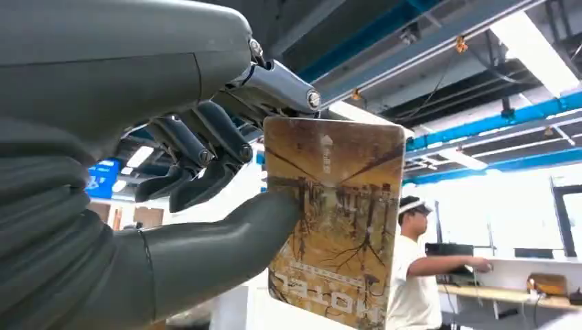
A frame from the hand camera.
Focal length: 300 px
If I'm looking through this camera, how far away is point x=254, y=23?
=> Approx. 7.8ft.
Determine the distance from point x=254, y=23 to point x=289, y=60.
=> Approx. 1.8ft.
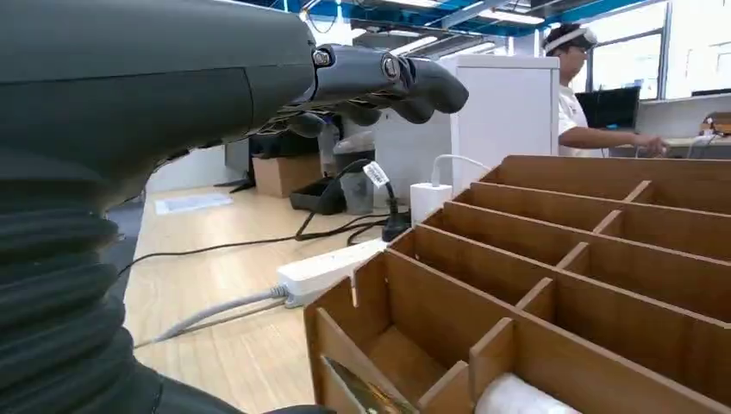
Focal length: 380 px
If I'm looking through this camera, how far away is point x=360, y=254?
=> Approx. 1.5ft.
Determine the distance from point x=654, y=167 to point x=204, y=384.
=> Approx. 1.0ft.
